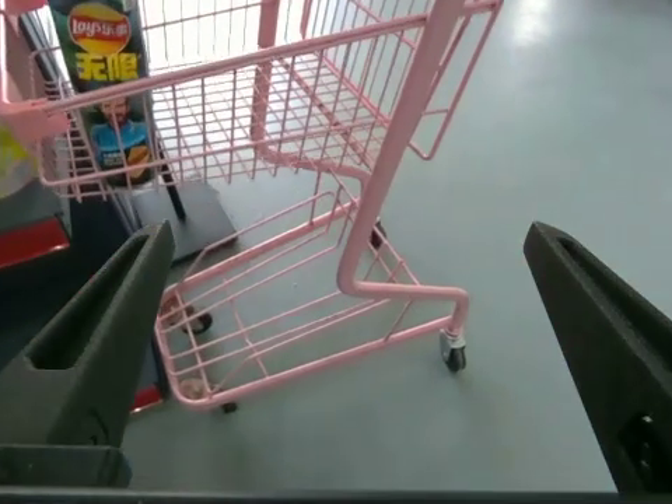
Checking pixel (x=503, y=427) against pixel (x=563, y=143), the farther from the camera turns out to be pixel (x=563, y=143).
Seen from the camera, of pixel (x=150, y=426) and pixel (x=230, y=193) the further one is pixel (x=230, y=193).
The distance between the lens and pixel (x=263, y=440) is 35.2 in.
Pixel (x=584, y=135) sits 62.9 in from the camera.
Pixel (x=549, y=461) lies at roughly 35.5 in from the camera.
